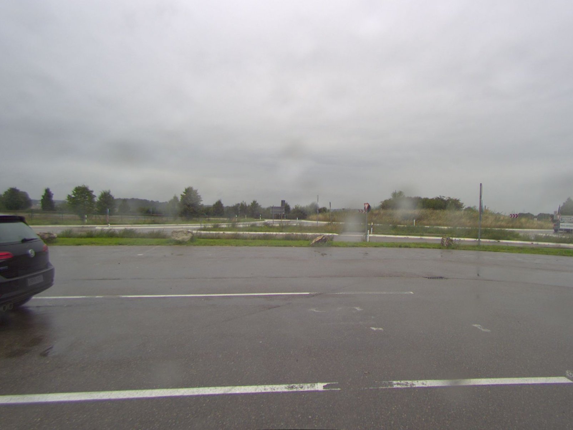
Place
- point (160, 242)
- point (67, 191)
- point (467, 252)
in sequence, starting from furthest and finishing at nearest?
point (67, 191), point (160, 242), point (467, 252)

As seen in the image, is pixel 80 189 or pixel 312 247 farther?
pixel 80 189

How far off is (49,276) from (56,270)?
267mm

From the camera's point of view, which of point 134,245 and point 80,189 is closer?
point 134,245

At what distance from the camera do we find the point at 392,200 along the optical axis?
219 ft

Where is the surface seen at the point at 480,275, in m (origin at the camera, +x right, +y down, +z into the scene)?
(4.86, 1.46, 8.62)

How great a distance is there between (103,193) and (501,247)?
255ft

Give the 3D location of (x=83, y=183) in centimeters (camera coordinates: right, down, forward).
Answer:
(-2624, -394, 4671)

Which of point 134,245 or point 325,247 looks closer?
point 134,245

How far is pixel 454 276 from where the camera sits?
27.3 feet

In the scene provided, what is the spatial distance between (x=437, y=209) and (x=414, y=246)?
160 ft

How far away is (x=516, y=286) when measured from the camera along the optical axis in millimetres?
7333

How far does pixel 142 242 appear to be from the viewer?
14747 mm

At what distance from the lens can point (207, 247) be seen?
13224 millimetres

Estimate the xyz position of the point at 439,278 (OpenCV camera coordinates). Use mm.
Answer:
(3498, 1409, 7930)

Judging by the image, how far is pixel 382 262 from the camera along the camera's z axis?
1022 cm

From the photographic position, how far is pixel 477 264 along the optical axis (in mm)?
10347

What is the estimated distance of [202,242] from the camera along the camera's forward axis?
14.9m

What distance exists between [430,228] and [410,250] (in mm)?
25619

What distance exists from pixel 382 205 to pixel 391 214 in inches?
705

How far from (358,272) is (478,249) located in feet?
27.7

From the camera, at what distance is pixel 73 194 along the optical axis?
151 ft

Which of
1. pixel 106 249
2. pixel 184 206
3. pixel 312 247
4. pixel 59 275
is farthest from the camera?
pixel 184 206
